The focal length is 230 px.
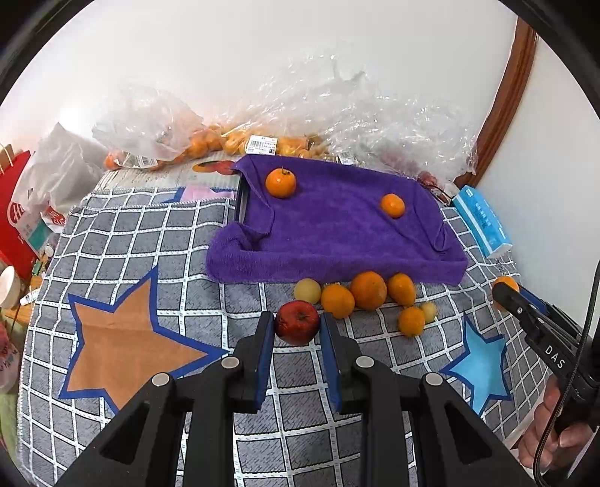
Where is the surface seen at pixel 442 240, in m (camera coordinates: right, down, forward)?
(0.234, -0.031, 0.313)

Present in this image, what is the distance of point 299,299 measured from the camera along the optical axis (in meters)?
0.225

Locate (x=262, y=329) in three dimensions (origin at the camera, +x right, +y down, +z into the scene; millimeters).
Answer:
(-15, 30, 97)

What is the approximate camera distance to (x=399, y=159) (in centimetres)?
38.5

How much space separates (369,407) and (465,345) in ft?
0.921

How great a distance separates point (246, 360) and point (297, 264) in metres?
0.156

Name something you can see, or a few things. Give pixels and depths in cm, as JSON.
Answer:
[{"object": "red apple", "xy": [297, 323], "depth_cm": 10.9}]

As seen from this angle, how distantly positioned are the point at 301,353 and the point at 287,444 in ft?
0.284

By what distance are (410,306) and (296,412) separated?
179 millimetres

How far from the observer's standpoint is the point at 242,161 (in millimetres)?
314

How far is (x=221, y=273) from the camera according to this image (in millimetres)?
223

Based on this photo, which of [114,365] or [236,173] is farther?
[236,173]

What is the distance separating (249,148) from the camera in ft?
1.234

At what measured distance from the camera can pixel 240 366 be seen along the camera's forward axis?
7.2cm

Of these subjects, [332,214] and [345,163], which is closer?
[332,214]

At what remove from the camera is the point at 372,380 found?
64 millimetres

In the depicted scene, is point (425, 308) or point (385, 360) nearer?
point (385, 360)

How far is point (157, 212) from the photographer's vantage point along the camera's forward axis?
0.893 ft
